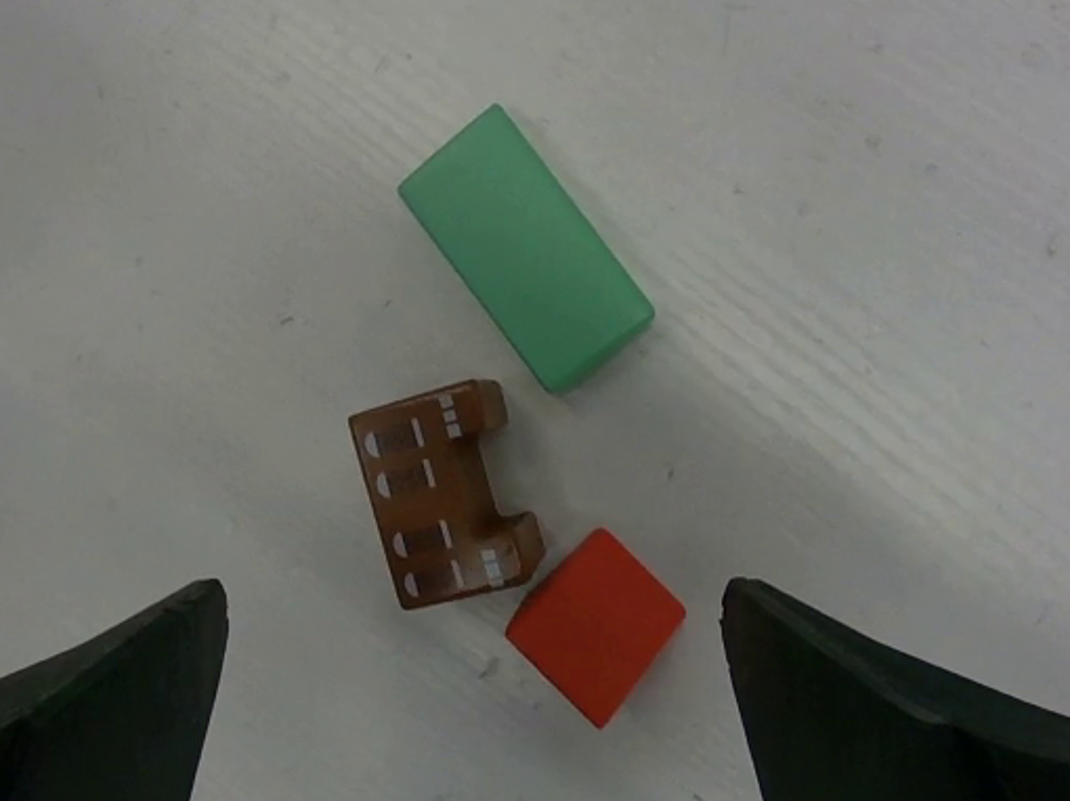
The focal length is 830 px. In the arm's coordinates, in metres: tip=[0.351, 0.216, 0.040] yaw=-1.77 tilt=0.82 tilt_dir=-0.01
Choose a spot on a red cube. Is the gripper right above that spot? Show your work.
Red cube: at (596, 625)
Where the gripper would land: (501, 558)
Error right in the image ≈ 0.019 m
Error up in the image ≈ -0.017 m
Image right, in the arm's axes = (cos(yaw), sin(yaw)) = (cos(-1.77), sin(-1.77)) = (-0.198, -0.980)
Image up, in the arm's axes = (-sin(yaw), cos(yaw)) = (0.980, -0.198)
Move = error right · image right + error up · image up = 0.019 · (-0.198, -0.980) + (-0.017) · (0.980, -0.198) = (-0.020, -0.015) m
Target = tip + move = (0.351, 0.216) + (-0.020, -0.015) = (0.331, 0.201) m
Length of the move = √((-0.020)² + (-0.015)²) = 0.025 m
Lined up (within 0.02 m)? 0.025 ≥ 0.02, so no
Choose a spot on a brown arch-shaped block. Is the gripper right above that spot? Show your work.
Brown arch-shaped block: at (443, 495)
Where the gripper would land: (501, 558)
Error right in the image ≈ -0.013 m
Error up in the image ≈ 0.013 m
Image right, in the arm's axes = (cos(yaw), sin(yaw)) = (cos(-1.77), sin(-1.77)) = (-0.198, -0.980)
Image up, in the arm's axes = (-sin(yaw), cos(yaw)) = (0.980, -0.198)
Move = error right · image right + error up · image up = -0.013 · (-0.198, -0.980) + 0.013 · (0.980, -0.198) = (0.015, 0.010) m
Target = tip + move = (0.351, 0.216) + (0.015, 0.010) = (0.366, 0.226) m
Length of the move = √(0.015² + 0.010²) = 0.018 m
Lined up (within 0.02 m)? 0.018 < 0.02, so yes
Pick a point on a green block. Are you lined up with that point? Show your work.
Green block: at (527, 248)
Where the gripper would land: (501, 558)
Error right in the image ≈ 0.003 m
Error up in the image ≈ 0.065 m
Image right, in the arm's axes = (cos(yaw), sin(yaw)) = (cos(-1.77), sin(-1.77)) = (-0.198, -0.980)
Image up, in the arm's axes = (-sin(yaw), cos(yaw)) = (0.980, -0.198)
Move = error right · image right + error up · image up = 0.003 · (-0.198, -0.980) + 0.065 · (0.980, -0.198) = (0.063, -0.016) m
Target = tip + move = (0.351, 0.216) + (0.063, -0.016) = (0.414, 0.200) m
Length of the move = √(0.063² + (-0.016)²) = 0.065 m
Lined up (within 0.02 m)? 0.065 ≥ 0.02, so no
